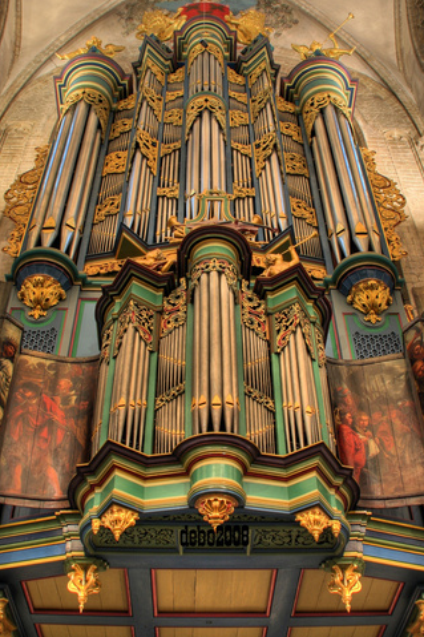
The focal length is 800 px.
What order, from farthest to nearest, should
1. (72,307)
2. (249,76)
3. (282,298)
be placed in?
1. (249,76)
2. (72,307)
3. (282,298)

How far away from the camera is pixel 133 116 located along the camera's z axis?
631 inches

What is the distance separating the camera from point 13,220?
13675mm

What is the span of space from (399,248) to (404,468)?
5252 mm

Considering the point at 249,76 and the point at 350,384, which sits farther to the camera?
the point at 249,76

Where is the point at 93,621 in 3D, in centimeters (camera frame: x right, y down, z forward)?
(-125, 319, 850)

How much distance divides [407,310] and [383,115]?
9195 mm

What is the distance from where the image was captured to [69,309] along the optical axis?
1118cm

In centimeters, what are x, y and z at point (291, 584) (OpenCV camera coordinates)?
(80, 267, 813)

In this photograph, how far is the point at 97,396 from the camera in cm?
859

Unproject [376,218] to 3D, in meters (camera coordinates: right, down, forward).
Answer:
(2.74, -1.66, 13.31)

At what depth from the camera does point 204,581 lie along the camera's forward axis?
813 centimetres

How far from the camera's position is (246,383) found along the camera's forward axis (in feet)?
26.3

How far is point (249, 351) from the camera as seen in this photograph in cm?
836

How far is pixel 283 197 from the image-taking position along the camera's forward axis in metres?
13.7

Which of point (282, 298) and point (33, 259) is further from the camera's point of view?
point (33, 259)

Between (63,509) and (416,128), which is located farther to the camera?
(416,128)

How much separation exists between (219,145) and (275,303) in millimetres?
6133

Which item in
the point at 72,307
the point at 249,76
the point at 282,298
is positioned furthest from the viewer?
the point at 249,76

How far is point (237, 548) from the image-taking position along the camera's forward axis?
25.0 ft

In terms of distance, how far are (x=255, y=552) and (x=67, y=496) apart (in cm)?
196

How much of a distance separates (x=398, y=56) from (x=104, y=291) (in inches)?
527

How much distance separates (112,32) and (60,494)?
1609 centimetres
